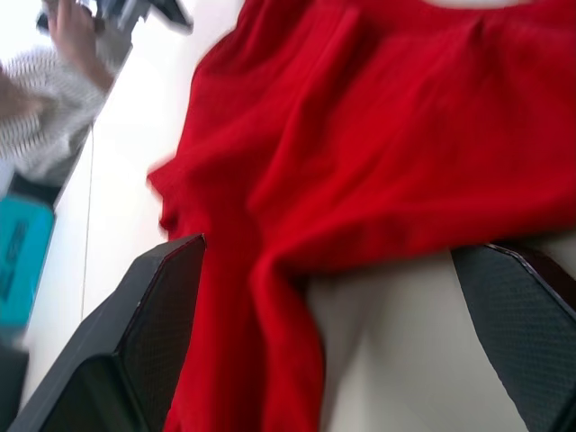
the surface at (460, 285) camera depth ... 9.4cm.
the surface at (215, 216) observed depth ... 13.5cm.
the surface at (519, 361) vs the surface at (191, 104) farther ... The surface at (191, 104).
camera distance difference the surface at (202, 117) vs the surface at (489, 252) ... 12.2cm.
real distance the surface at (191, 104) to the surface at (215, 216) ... 11.3cm.
